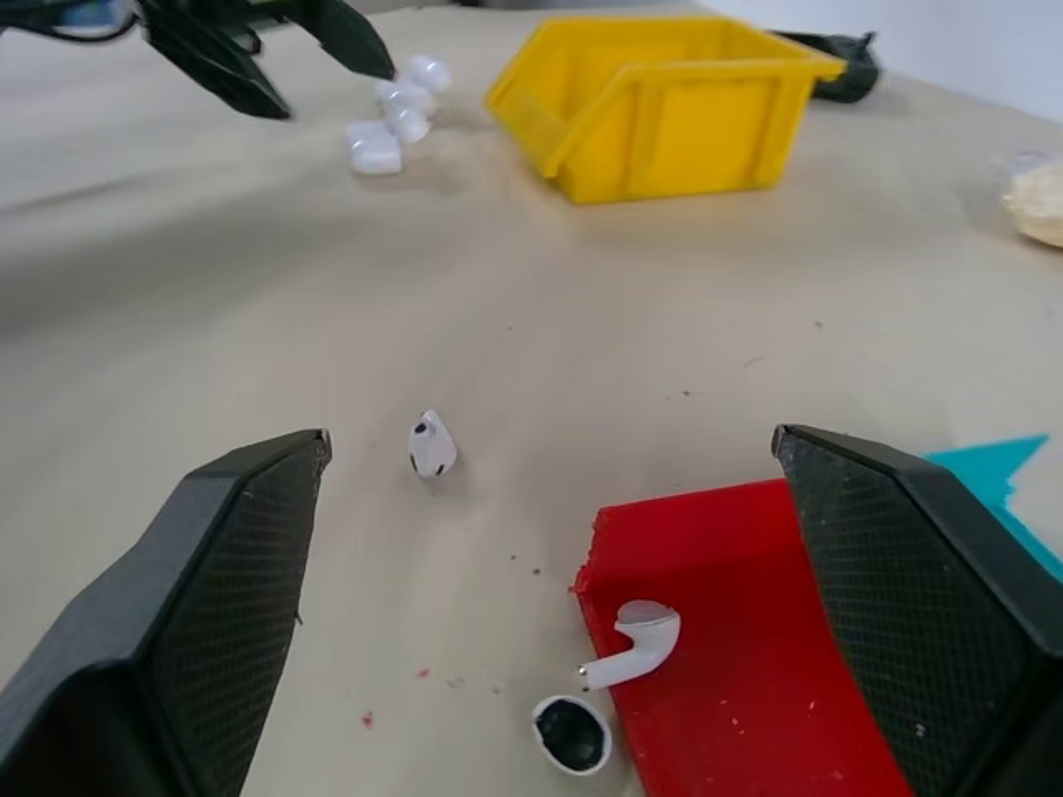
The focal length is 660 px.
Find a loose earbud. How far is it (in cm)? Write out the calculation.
Pixel: (432, 445)
Edge pixels: (417, 422), (443, 474)
Apparent span = sqrt((443 - 417)**2 + (474 - 422)**2) = 58 px
Actual span ~ 2.1 cm
Distance from the camera = focal length * actual span / apparent span = 660 * 2.1 / 58 = 23.9 cm
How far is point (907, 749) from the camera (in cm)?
6.9
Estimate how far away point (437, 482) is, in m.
0.227
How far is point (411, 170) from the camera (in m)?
0.435
